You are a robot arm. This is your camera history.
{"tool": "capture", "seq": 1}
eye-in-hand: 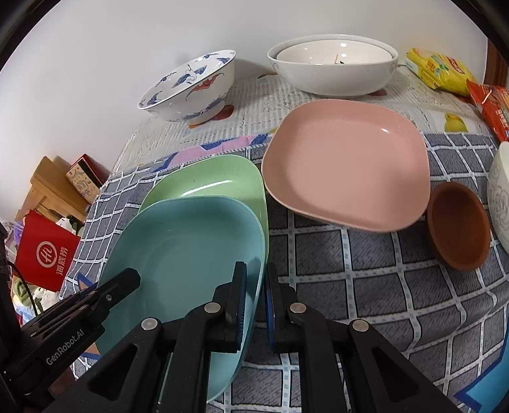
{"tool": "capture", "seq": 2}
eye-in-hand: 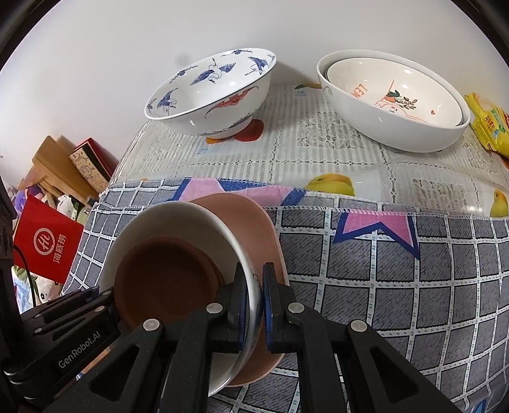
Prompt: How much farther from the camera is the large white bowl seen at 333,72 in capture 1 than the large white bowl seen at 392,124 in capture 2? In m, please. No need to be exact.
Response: 0.04

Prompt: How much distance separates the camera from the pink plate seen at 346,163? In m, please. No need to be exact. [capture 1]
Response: 0.17

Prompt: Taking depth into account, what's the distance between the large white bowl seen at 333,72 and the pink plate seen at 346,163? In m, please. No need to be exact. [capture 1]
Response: 0.11

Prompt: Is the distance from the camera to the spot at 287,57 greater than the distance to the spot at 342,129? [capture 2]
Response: Yes.

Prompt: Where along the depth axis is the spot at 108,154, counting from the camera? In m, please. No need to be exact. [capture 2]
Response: 0.53

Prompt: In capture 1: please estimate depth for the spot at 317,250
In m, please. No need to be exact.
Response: 0.15

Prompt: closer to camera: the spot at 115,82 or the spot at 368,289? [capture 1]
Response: spot at 368,289

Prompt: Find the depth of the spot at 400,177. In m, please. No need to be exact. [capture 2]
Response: 0.16

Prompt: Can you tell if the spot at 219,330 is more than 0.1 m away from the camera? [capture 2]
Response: No.

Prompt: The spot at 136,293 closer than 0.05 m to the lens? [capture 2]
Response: No.

